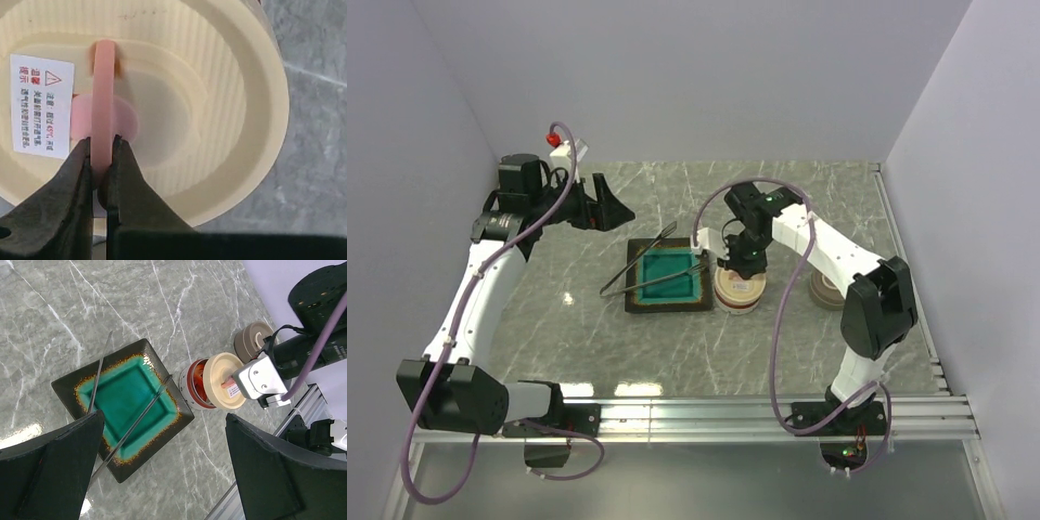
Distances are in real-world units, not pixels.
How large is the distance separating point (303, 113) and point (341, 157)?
0.048 metres

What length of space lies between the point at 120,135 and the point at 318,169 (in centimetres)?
20.9

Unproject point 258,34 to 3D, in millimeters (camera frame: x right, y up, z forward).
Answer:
(23, 26, 124)

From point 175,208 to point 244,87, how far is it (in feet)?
0.173

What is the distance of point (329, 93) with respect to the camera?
28.0cm

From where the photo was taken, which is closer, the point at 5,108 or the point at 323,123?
the point at 5,108

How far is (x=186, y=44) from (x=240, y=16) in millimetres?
18

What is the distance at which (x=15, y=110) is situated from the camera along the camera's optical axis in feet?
0.460

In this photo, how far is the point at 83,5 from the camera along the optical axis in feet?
0.403

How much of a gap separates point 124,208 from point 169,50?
0.061 meters

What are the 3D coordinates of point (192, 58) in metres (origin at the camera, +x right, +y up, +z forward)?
(0.006, 0.022, 0.135)

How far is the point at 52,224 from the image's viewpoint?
0.077 m

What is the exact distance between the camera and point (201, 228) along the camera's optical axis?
0.342 m

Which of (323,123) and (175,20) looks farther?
(323,123)

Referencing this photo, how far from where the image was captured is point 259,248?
3.5cm

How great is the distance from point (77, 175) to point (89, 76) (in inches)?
1.53

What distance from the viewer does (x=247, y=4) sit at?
0.121 m

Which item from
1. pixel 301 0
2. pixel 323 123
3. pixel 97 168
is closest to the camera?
pixel 97 168

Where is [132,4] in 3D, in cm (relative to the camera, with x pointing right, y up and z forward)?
(-1.2, 3.5, 12.3)

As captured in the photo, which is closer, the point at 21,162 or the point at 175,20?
the point at 175,20

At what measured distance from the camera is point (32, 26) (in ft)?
0.416

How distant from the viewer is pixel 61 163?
154 mm

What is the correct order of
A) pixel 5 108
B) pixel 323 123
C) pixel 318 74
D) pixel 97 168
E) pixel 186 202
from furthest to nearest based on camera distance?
pixel 323 123 → pixel 318 74 → pixel 186 202 → pixel 5 108 → pixel 97 168
